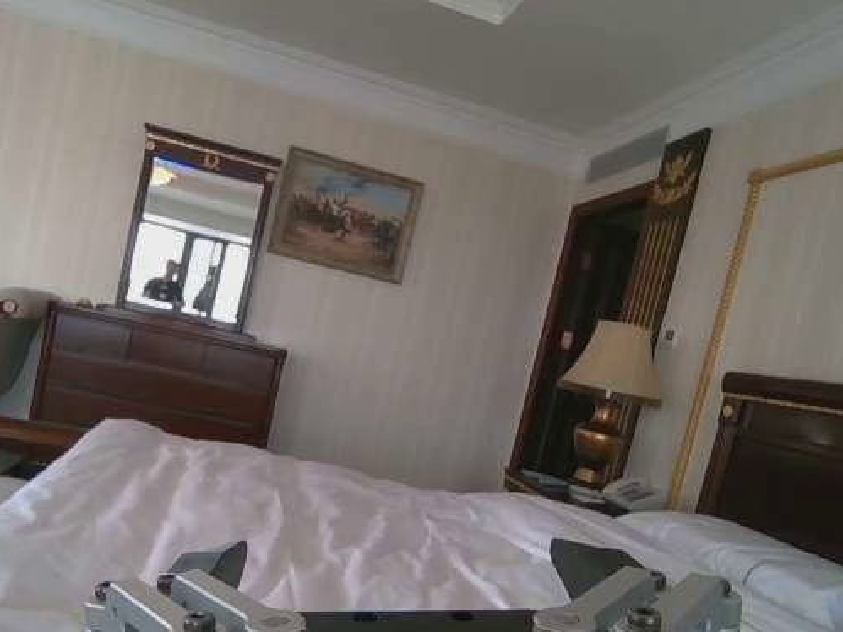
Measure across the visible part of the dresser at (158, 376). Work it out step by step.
True span ≈ 113.7 cm
Edges: (41, 357), (276, 396)
Span in pixels = sqrt((276 - 41)^2 + (396 - 357)^2) = 238 px
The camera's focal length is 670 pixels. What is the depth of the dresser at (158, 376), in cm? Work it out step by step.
Distance = focal length * true span / span in pixels = 670 * 113.7 / 238 = 320.1 cm
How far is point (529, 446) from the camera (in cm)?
408.8
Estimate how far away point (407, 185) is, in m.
3.88
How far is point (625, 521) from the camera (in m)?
2.20
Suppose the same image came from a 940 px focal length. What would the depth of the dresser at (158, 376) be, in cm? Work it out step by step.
Distance = focal length * true span / span in pixels = 940 * 113.7 / 238 = 449.1 cm
